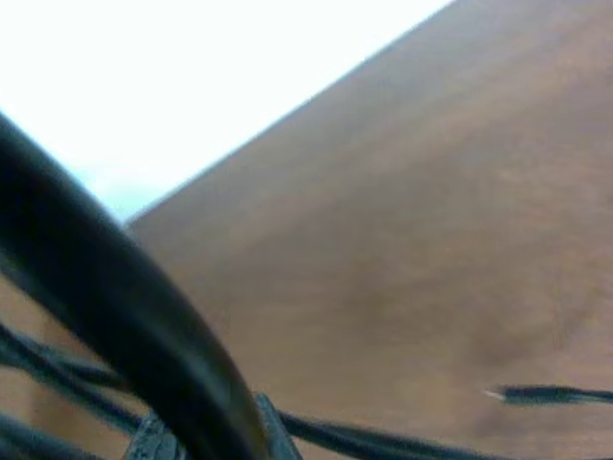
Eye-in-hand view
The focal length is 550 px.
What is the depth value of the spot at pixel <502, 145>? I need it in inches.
17.8
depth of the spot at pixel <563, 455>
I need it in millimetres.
362
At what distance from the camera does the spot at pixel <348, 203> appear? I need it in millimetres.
548
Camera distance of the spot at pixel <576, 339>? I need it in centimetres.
37.6
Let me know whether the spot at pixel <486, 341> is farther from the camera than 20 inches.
no
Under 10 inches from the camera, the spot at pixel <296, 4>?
no
